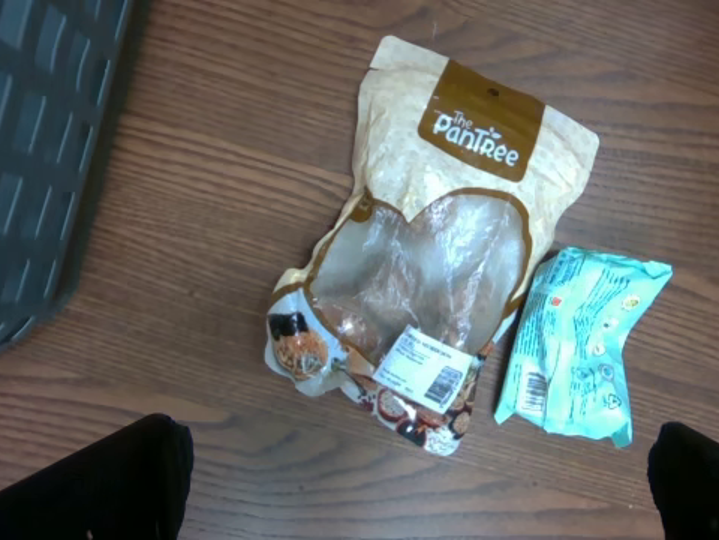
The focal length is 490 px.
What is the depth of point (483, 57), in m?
0.318
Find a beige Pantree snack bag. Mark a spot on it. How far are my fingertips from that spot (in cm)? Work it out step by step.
Where the fingertips would meet: at (411, 443), depth ≈ 9.5 cm
Beige Pantree snack bag: at (390, 315), depth ≈ 27.6 cm
Ahead = object depth − fingertip depth = 27.6 − 9.5 = 18.1 cm
Right of the fingertips ≈ -1.4 cm
Down from the fingertips ≈ -0.9 cm
Distance = √(ahead² + right² + down²) = √(18.1² + (-1.4)² + (-0.9)²) = 18.2 cm
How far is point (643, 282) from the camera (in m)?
0.285
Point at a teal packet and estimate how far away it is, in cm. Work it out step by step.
Location: (596, 290)
Opposite edges: (561, 434), (605, 253)
Apparent size = √((605 − 561)² + (434 − 253)²) = 186 px
Real size ≈ 11.2 cm
Distance from the camera = focal length × real size / apparent size = 490 × 11.2 / 186 = 29.5 cm
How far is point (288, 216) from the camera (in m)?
0.305
